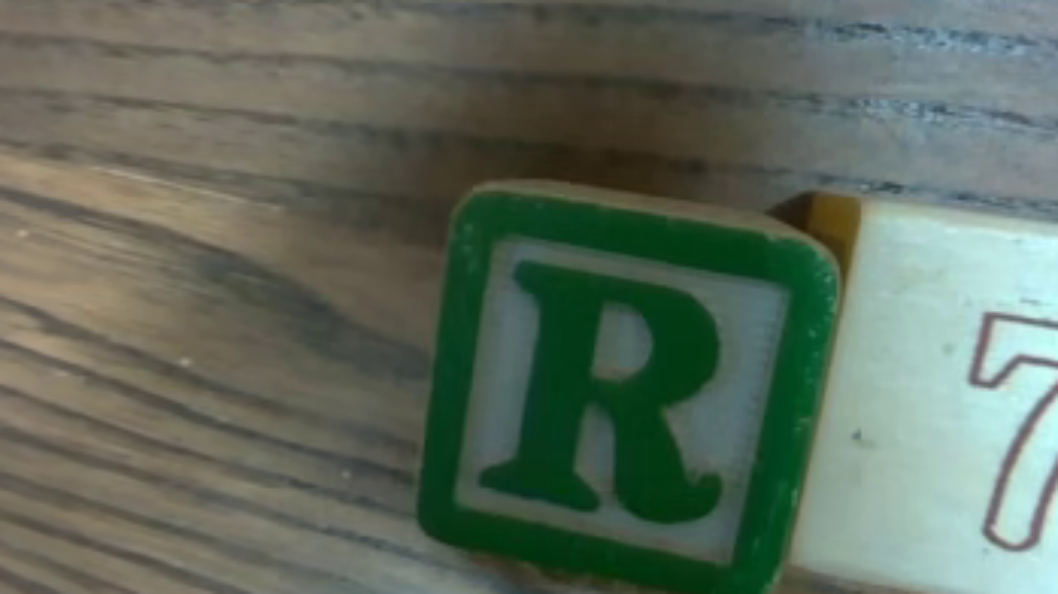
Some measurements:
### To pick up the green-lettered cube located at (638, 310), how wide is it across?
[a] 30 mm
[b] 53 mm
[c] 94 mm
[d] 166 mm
[a] 30 mm

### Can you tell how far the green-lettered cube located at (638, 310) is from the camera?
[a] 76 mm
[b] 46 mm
[a] 76 mm

